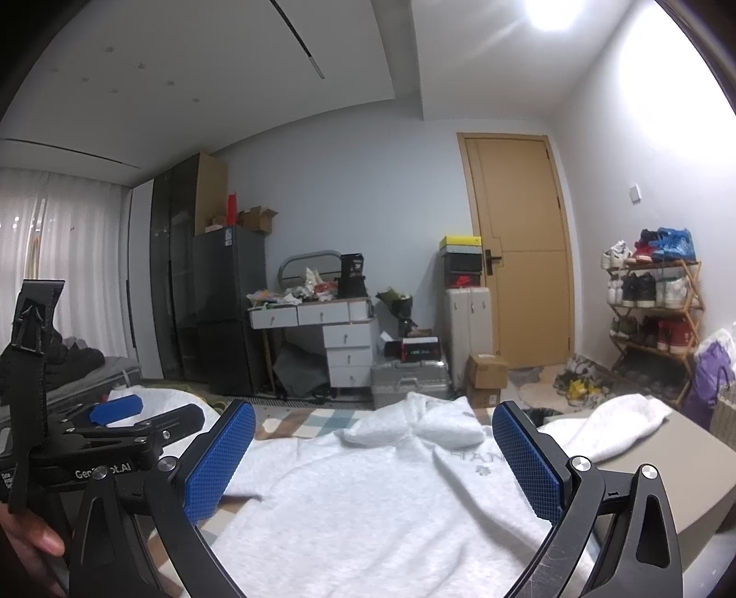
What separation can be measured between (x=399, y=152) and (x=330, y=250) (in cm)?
99.9

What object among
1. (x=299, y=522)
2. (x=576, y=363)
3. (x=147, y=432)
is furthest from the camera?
(x=576, y=363)

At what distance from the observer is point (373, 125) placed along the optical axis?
2030 mm

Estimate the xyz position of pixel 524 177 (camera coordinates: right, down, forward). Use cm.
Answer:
(120.7, -114.4, 190.2)

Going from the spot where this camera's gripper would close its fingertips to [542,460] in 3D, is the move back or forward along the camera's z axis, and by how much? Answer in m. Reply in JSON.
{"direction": "back", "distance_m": 0.052}

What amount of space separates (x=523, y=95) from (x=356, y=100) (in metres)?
1.353

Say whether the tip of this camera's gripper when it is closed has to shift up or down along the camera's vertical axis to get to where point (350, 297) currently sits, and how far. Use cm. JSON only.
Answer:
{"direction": "up", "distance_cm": 16.1}

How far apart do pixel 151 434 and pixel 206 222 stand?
256.5cm

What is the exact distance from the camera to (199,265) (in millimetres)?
1937

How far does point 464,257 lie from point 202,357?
2233 millimetres

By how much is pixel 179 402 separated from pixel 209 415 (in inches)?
2.58

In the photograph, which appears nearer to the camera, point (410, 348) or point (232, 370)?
point (410, 348)

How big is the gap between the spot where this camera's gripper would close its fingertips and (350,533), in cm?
32.7

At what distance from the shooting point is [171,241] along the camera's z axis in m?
2.014

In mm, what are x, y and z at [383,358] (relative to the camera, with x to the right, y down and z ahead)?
(37, 255, 1718)

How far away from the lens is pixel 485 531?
28.2 centimetres

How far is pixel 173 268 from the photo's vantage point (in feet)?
6.696

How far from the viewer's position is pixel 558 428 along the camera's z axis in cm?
40.9

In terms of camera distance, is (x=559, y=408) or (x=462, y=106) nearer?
(x=559, y=408)

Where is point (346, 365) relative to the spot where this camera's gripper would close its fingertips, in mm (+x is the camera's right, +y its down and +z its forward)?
(-211, 296, 1745)

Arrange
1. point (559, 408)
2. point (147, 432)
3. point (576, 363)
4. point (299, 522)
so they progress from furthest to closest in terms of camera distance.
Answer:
1. point (576, 363)
2. point (559, 408)
3. point (299, 522)
4. point (147, 432)

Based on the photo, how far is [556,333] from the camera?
2009 millimetres

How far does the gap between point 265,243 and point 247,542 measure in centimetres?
238.4

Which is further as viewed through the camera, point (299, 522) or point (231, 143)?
point (231, 143)

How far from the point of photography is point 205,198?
2.019 m

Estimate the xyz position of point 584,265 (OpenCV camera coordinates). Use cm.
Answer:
(165.2, -40.9, 179.5)

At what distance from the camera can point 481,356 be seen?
1555mm
